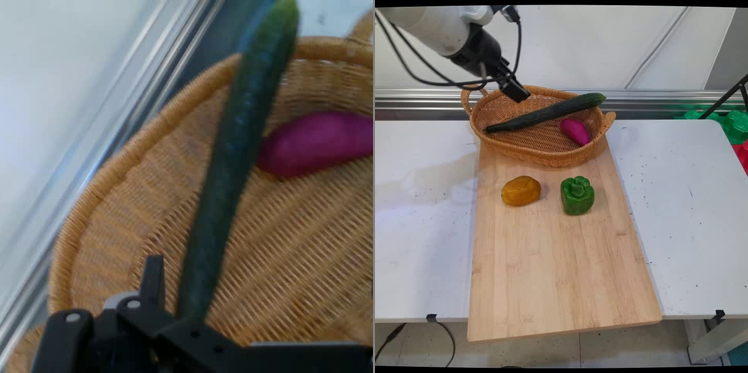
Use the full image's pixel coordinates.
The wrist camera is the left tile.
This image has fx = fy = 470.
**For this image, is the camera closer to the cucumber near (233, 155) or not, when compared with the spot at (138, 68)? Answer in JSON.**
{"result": true}

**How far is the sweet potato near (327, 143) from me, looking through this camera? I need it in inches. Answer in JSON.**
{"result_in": 15}

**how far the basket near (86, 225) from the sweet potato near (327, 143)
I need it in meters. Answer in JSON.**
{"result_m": 0.22}

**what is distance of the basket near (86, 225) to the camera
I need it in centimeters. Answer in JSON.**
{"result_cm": 43}

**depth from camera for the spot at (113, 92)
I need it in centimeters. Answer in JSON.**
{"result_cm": 57}

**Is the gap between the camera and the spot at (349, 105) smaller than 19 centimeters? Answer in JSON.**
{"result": false}

